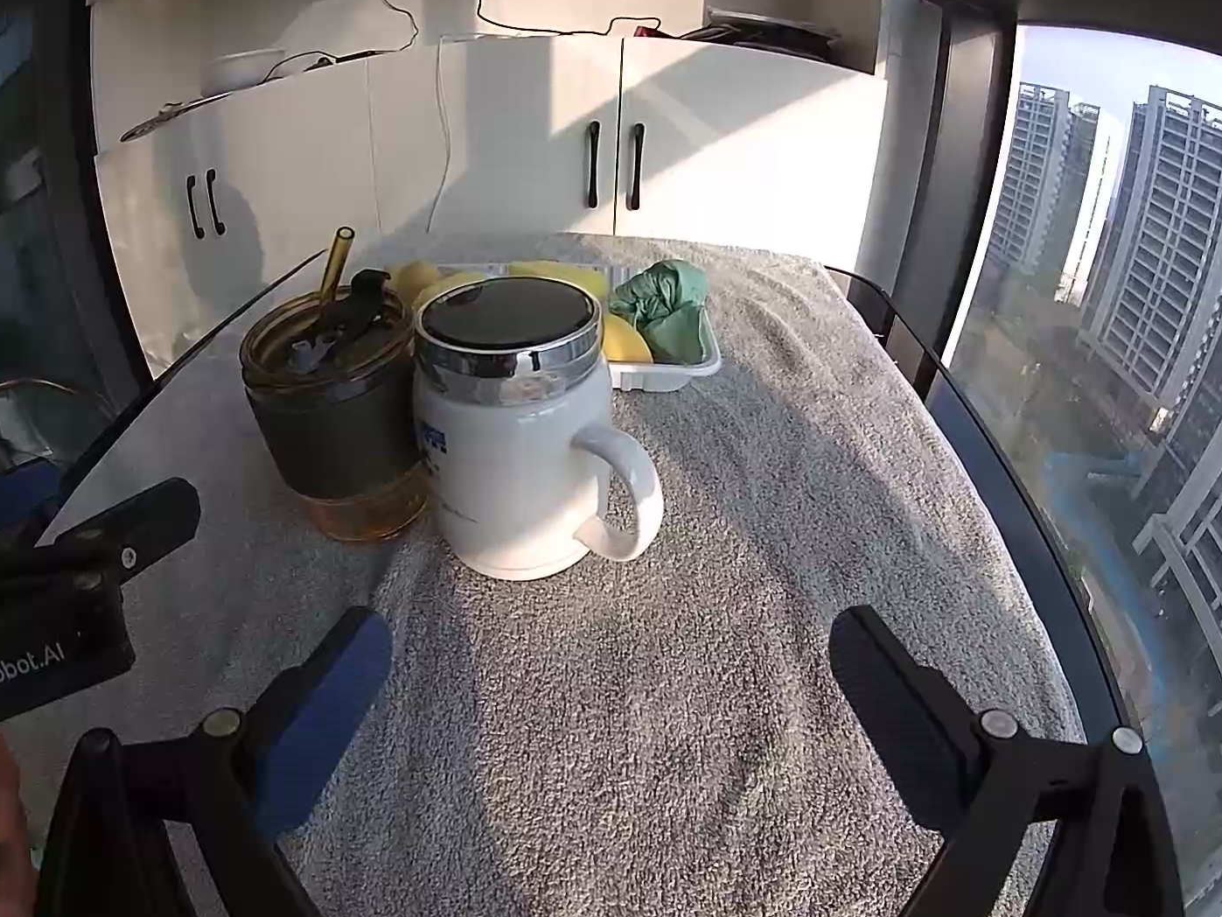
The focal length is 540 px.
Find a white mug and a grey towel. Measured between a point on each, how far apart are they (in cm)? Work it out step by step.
White mug: pixel (520, 444), depth ~ 19.9 cm
Grey towel: pixel (604, 771), depth ~ 17.8 cm
Difference across the image ~ 12.8 cm
Depth difference = 19.9 - 17.8 = 2.1 cm
Total distance = sqrt(difference across the image**2 + depth difference**2) = sqrt(12.8**2 + 2.1**2) = 13.0 cm
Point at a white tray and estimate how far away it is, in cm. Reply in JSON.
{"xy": [628, 376], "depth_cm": 35.8}
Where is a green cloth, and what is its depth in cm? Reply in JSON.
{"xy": [661, 301], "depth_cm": 39.8}
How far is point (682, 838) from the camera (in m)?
0.157
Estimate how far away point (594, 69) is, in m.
0.594
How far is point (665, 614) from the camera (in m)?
0.236
